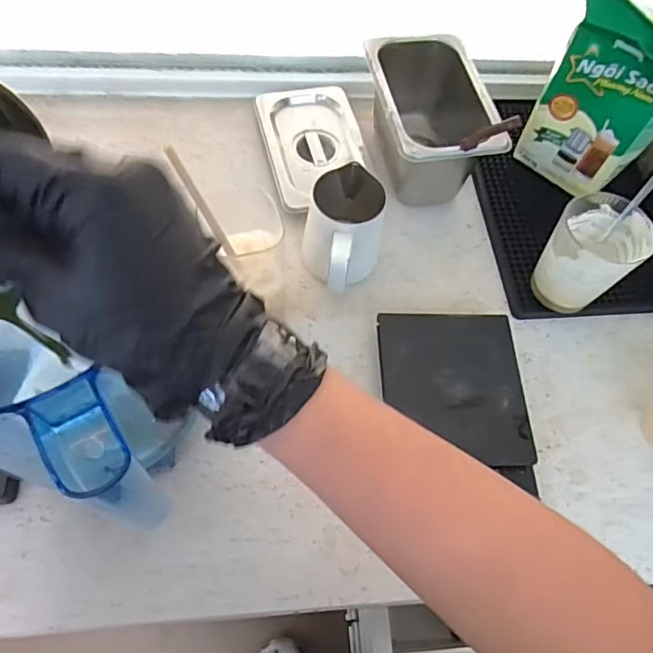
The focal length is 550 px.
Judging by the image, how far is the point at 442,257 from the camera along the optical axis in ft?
1.83

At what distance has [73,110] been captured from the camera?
61.4cm

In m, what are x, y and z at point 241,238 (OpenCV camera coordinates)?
(-0.070, -0.072, 0.451)

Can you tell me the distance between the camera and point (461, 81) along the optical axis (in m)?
0.55

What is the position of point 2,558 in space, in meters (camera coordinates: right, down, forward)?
(-0.238, 0.170, 0.406)

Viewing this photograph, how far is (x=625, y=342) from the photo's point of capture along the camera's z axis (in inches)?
20.76

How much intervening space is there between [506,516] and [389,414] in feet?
0.19

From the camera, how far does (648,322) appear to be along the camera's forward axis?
539 millimetres

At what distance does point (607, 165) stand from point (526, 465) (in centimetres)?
31.7

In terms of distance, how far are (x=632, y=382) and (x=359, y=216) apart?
0.956 feet

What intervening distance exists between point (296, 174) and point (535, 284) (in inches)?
10.46

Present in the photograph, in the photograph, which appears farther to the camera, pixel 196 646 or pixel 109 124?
pixel 196 646

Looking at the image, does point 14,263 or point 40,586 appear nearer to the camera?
point 14,263

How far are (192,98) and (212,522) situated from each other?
0.47 metres

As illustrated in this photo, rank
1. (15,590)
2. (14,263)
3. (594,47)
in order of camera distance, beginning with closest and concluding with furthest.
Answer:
(14,263), (15,590), (594,47)

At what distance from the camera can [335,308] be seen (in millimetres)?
520

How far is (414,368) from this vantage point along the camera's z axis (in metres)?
0.47

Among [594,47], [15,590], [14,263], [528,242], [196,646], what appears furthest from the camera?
[196,646]

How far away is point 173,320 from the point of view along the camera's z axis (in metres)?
0.19

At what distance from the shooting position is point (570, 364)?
51.1 centimetres

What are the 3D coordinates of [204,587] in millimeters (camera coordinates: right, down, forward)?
(-90, 194, 409)

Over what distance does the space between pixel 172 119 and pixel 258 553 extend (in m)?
0.48
